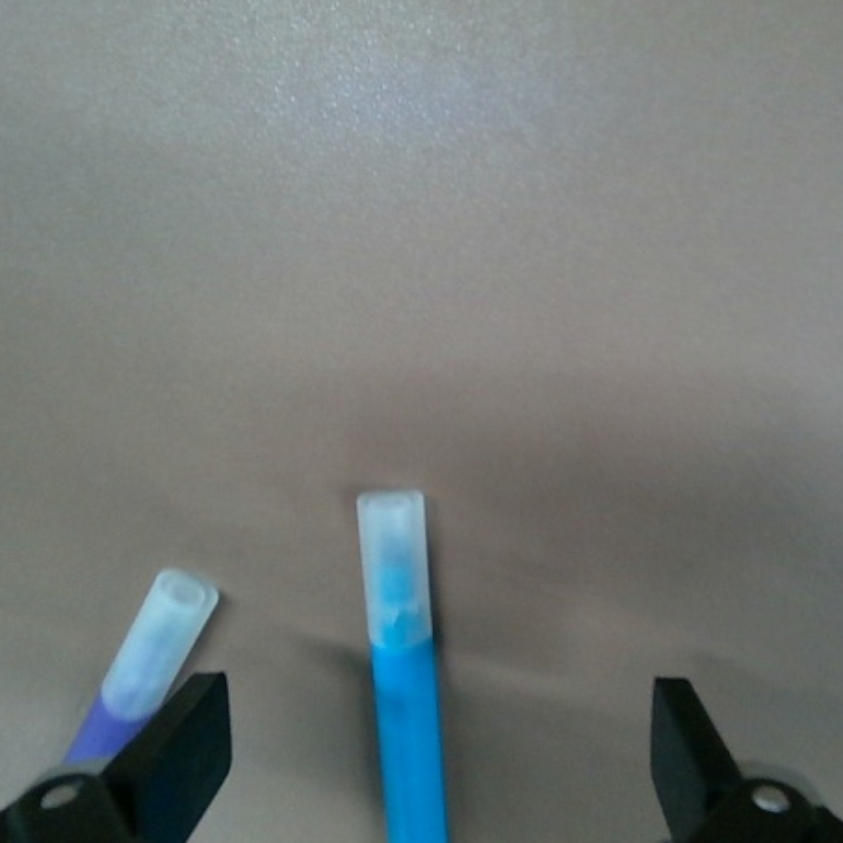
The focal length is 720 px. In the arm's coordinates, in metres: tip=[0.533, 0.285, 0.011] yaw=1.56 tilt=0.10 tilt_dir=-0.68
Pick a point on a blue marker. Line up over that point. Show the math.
Blue marker: at (400, 626)
Going straight down, the gripper lands at: (457, 654)
Error right in the image ~ -0.012 m
Error up in the image ~ 0.012 m
Image right, in the arm's axes = (cos(yaw), sin(yaw)) = (cos(1.56), sin(1.56)) = (0.011, 1.000)
Image up, in the arm's axes = (-sin(yaw), cos(yaw)) = (-1.000, 0.011)
Move = error right * image right + error up * image up = -0.012 * (0.011, 1.000) + 0.012 * (-1.000, 0.011) = (-0.012, -0.012) m
New position = tip + move = (0.533, 0.285) + (-0.012, -0.012) = (0.521, 0.273) m
Length of the move = sqrt((-0.012)**2 + (-0.012)**2) = 0.017 m
Lined up already (within 0.02 m)? 0.017 < 0.02, so yes
